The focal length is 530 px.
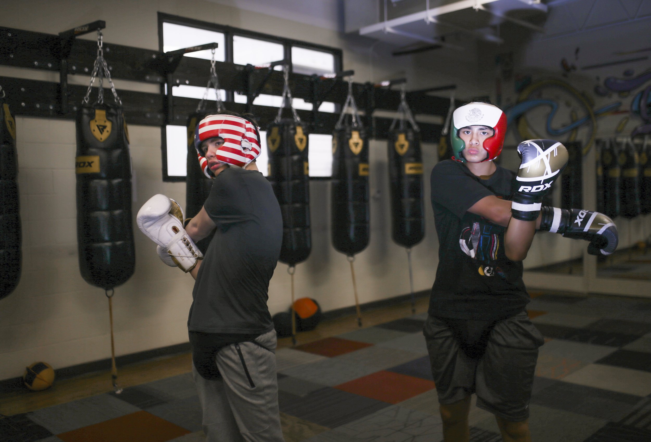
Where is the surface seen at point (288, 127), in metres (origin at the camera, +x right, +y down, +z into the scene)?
(-0.31, -0.77, 4.39)

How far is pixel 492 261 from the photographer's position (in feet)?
5.99

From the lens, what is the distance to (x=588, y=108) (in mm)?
6473

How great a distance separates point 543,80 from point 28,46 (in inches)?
231

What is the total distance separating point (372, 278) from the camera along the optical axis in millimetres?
6059

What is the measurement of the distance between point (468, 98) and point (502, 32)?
0.97 meters

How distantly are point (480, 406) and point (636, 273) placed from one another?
5.27m

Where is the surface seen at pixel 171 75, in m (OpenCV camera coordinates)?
(-1.23, -1.17, 4.25)

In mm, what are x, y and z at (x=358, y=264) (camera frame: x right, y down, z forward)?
(372, 484, 5906)

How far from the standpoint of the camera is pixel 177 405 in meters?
3.28

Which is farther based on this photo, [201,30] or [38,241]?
[201,30]

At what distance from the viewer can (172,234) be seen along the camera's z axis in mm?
2010

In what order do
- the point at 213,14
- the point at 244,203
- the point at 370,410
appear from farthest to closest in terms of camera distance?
1. the point at 213,14
2. the point at 370,410
3. the point at 244,203

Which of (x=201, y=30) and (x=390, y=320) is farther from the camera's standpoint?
(x=390, y=320)

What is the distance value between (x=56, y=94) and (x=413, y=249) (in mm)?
4289

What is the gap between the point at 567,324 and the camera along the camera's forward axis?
197 inches

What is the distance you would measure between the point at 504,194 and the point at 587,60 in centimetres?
551

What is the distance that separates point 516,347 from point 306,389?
200cm

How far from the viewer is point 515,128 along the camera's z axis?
7180 mm

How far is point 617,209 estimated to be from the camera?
6543 mm

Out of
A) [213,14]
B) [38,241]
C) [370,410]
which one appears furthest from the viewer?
[213,14]

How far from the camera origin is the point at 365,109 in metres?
5.89

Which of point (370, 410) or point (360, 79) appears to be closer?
point (370, 410)
